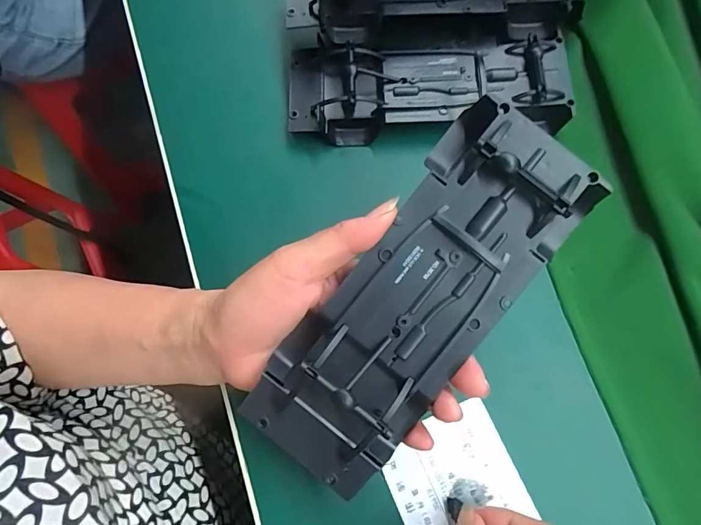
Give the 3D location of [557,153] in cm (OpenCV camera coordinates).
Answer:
(9.5, -5.0, 19.9)

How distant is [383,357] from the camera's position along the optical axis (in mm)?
206

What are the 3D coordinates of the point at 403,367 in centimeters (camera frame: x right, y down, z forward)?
(2.5, 5.0, 20.6)

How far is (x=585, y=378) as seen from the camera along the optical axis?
0.851 feet

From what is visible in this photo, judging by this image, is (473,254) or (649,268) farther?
(649,268)

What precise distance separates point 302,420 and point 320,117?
20.2cm

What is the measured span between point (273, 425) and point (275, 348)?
38 millimetres

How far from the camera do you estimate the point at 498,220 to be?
20.0 cm

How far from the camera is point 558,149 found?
199 mm

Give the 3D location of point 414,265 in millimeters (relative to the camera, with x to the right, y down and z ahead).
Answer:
(30, 1, 205)

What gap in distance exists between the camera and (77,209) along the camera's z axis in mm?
930

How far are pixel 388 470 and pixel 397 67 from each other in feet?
0.877

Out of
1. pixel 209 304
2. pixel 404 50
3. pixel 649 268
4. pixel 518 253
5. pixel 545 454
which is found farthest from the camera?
pixel 404 50

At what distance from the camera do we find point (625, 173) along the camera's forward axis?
0.966ft

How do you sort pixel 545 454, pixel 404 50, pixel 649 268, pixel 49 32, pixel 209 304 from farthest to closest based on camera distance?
pixel 49 32 → pixel 404 50 → pixel 649 268 → pixel 545 454 → pixel 209 304

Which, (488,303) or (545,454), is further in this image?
(545,454)

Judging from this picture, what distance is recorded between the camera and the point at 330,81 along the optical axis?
314mm

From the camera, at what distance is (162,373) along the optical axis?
253 millimetres

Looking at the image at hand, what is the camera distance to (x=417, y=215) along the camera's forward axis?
0.203 metres

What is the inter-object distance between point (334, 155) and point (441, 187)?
0.129 metres

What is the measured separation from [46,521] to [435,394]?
0.616 ft

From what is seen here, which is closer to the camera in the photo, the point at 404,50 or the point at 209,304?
the point at 209,304

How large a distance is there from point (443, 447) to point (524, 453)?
47 mm
